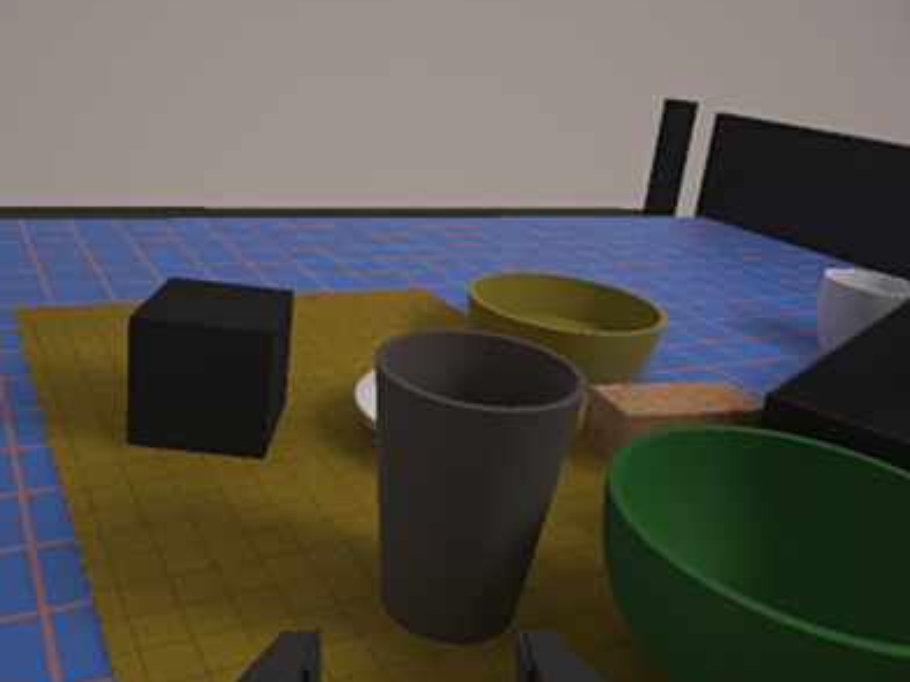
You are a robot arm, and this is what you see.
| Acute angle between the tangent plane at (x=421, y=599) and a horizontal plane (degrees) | 83 |
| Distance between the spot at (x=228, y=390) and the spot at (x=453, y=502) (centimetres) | 14.2 |
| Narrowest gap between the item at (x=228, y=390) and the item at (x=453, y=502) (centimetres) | 8.1 |
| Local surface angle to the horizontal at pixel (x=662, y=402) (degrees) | 1 |
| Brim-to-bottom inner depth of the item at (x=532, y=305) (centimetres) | 2.8 |
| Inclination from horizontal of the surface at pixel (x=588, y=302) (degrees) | 79 |
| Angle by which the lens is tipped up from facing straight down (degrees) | 70 |
